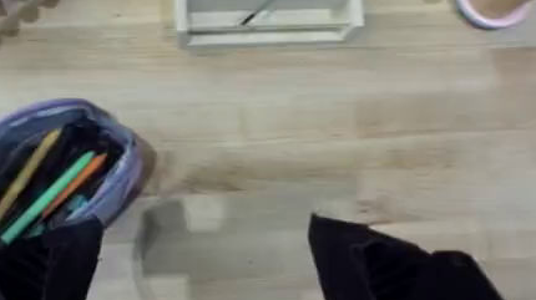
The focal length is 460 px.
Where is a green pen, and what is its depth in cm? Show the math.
Pixel: (35, 209)
Edge pixels: (2, 242), (93, 152)
Size in the image = sqrt((93 - 2)^2 + (242 - 152)^2) = 128 px
True size ≈ 11.4 cm
Distance = focal length * true size / size in the image = 460 * 11.4 / 128 = 41.0 cm
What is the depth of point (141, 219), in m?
0.46
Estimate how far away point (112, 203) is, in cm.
39.4
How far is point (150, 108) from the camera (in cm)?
47.0
